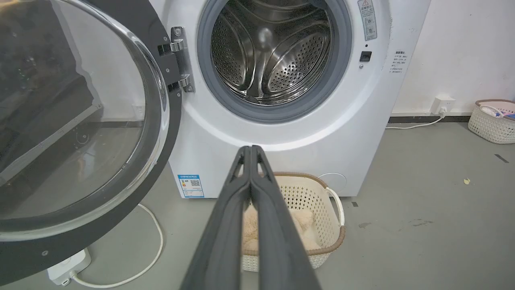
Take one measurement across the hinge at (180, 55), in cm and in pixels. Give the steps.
Real span: about 14.1 cm
Endpoints: (175, 27), (188, 92)
Span in the image = sqrt((188 - 175)^2 + (92 - 27)^2) = 66 px
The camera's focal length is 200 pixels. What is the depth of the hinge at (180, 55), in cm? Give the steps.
Depth = focal length * real span / span in the image = 200 * 14.1 / 66 = 42.7 cm
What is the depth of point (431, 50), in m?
0.903
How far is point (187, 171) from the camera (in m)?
0.611
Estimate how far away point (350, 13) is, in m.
0.387
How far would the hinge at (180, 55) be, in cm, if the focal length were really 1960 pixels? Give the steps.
Depth = focal length * real span / span in the image = 1960 * 14.1 / 66 = 418.7 cm
